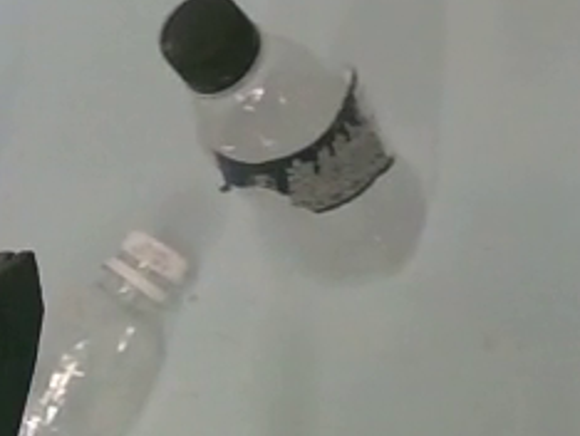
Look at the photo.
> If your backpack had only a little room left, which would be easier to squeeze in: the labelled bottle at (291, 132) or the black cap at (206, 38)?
the black cap
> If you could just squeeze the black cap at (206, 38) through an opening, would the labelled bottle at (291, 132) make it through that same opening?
no
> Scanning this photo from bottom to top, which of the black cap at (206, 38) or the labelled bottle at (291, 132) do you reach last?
the black cap
